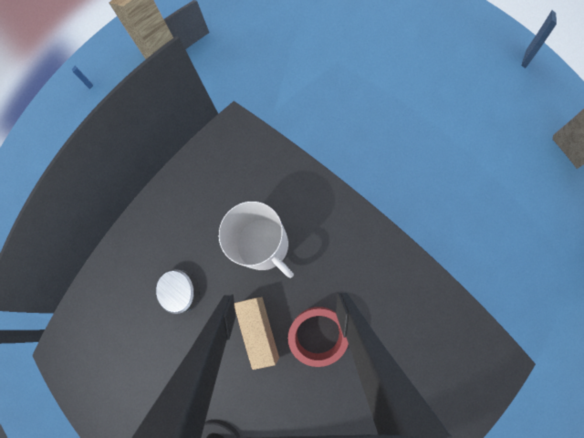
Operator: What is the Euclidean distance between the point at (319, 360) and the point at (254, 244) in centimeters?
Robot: 24.0
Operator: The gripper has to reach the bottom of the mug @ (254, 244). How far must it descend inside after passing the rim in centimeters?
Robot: 9.8
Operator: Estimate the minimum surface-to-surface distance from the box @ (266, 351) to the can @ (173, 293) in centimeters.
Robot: 8.5
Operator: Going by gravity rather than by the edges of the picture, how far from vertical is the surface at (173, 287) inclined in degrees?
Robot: 90
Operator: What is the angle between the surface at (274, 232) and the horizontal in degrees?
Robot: 0
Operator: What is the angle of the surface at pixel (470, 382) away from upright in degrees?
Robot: 90
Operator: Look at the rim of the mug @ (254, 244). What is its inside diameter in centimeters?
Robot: 9.7
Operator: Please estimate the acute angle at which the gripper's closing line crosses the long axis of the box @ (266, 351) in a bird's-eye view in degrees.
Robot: 76
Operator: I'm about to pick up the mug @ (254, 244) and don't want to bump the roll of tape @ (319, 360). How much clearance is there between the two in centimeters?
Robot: 6.1
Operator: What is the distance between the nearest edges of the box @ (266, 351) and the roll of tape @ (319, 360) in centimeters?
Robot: 3.0
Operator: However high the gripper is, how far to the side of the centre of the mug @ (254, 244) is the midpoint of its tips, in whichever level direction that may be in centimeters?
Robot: 12.0
